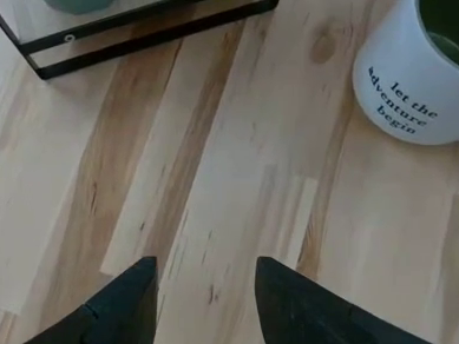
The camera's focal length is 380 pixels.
Measured along the approach axis, the fingertips are short of the white lettered mug seen at x=440, y=64 by 12 centimeters.
Centering the tool tip on the white lettered mug seen at x=440, y=64 calls for a sideways translation of 13 centimeters right.
The gripper, to aim squarely at the white lettered mug seen at x=440, y=64, must move in the image up.
